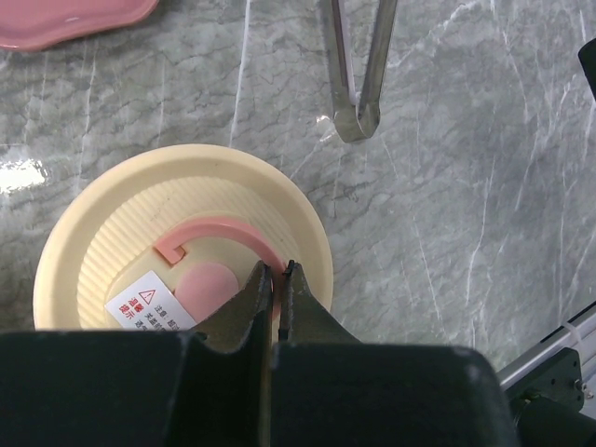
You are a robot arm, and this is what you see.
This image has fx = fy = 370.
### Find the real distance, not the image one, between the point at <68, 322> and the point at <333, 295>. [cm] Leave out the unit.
15.9

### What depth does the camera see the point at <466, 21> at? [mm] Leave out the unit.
297

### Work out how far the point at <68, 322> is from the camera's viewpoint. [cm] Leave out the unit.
13.4

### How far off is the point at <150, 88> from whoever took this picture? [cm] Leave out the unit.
19.2

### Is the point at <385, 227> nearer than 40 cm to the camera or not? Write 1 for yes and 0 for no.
1

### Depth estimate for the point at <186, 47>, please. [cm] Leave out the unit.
19.9

